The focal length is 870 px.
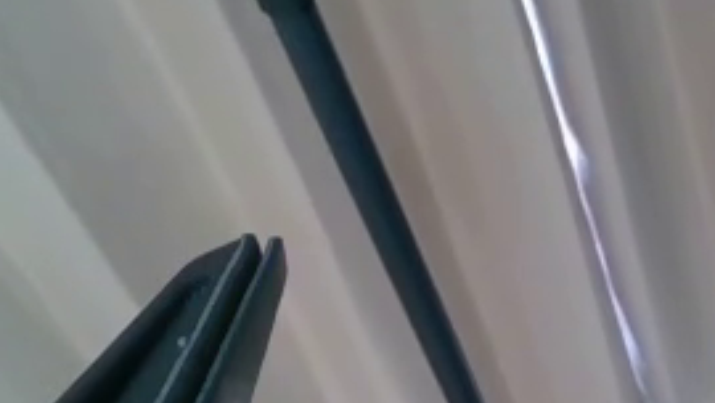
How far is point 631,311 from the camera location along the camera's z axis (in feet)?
2.610

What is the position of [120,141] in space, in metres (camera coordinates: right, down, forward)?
(-0.174, -0.043, 0.714)

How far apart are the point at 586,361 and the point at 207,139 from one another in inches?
16.29

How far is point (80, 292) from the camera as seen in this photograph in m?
0.785

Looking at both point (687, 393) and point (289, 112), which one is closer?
point (289, 112)

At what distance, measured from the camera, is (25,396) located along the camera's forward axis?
2.730ft

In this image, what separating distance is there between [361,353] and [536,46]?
31.7cm

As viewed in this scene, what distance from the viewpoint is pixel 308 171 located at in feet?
2.339

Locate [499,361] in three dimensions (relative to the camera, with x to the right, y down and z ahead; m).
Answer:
(0.147, 0.164, 0.876)

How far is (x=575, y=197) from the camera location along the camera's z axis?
2.420 feet

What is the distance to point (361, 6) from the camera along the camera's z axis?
70.8 cm

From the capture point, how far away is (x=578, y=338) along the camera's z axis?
2.679ft

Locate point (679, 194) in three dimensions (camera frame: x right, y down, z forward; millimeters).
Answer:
(292, -9, 753)

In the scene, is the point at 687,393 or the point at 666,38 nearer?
the point at 666,38

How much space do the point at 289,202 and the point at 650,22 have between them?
12.80 inches

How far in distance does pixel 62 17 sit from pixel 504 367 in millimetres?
506

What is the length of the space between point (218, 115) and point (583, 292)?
14.03 inches

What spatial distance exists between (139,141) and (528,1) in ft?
1.041

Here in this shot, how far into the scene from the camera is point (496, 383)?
884mm

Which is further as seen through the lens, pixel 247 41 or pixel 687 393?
pixel 687 393

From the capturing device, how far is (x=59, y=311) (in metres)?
0.811
